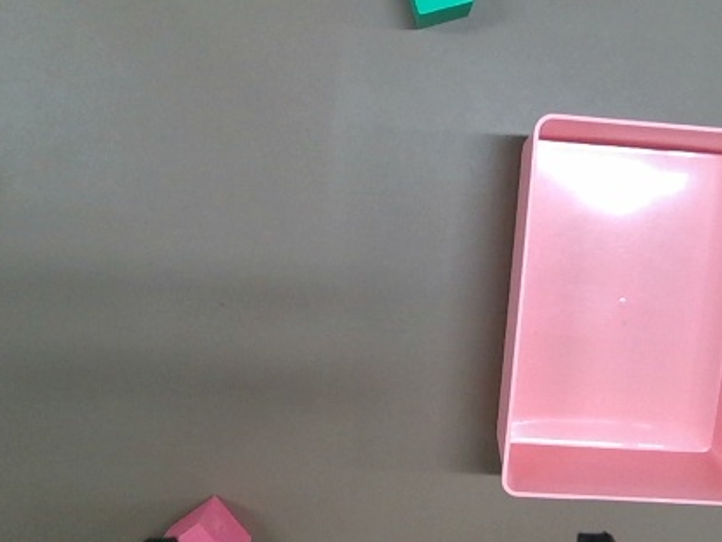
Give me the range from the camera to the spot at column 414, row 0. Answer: About 568 millimeters
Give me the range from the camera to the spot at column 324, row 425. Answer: About 667 millimeters
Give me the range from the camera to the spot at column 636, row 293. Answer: About 631 millimeters
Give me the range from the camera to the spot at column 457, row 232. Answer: About 636 millimeters
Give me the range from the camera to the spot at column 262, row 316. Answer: About 658 millimeters
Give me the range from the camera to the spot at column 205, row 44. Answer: About 630 millimeters
